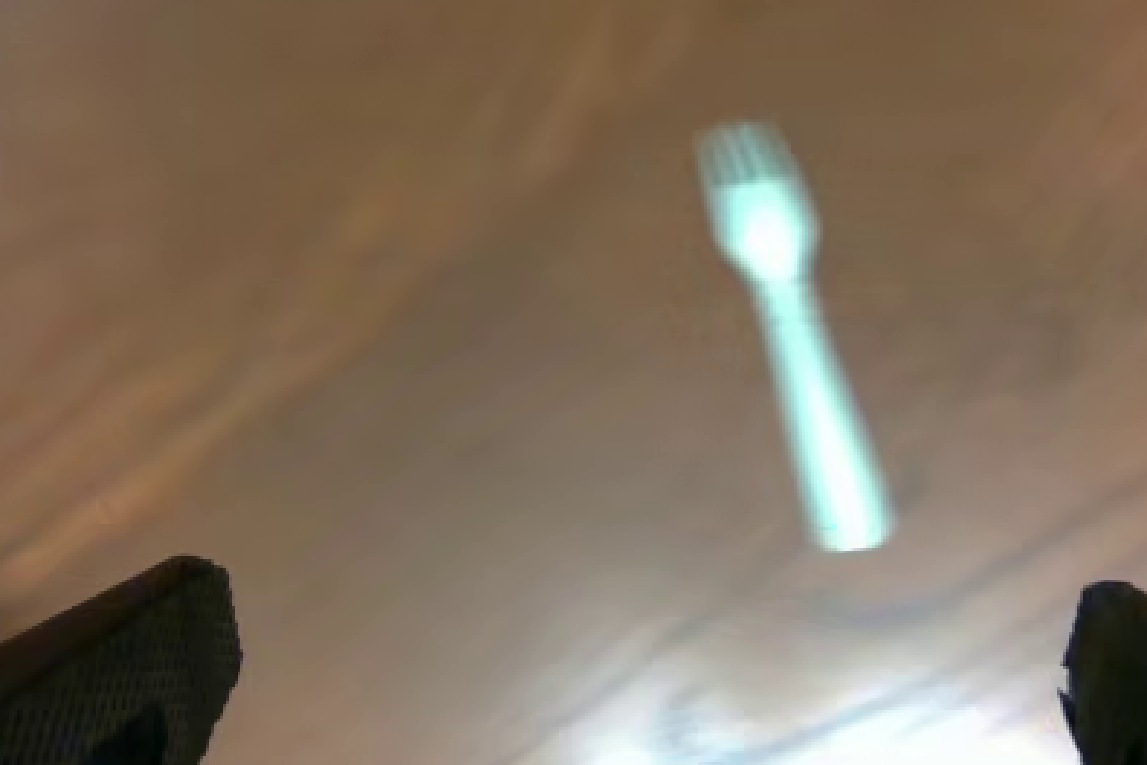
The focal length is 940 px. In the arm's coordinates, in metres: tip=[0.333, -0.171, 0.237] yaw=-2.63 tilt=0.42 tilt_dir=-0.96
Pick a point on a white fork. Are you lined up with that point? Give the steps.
White fork: at (763, 218)
Where the gripper would land: (676, 393)
Gap right in the image ≈ 0.031 m
Gap up in the image ≈ 0.063 m
Image right, in the arm's axes = (cos(yaw), sin(yaw)) = (cos(-2.63), sin(-2.63)) = (-0.872, -0.490)
Image up, in the arm's axes = (-sin(yaw), cos(yaw)) = (0.490, -0.872)
Move = gap right × image right + gap up × image up = 0.031 × (-0.872, -0.490) + 0.063 × (0.490, -0.872) = (0.004, -0.070) m
Goal = tip + move = (0.333, -0.171) + (0.004, -0.070) = (0.337, -0.241) m
Distance to move = √(0.004² + (-0.070)²) = 0.070 m
Lined up (within 0.02 m)? 0.070 ≥ 0.02, so no
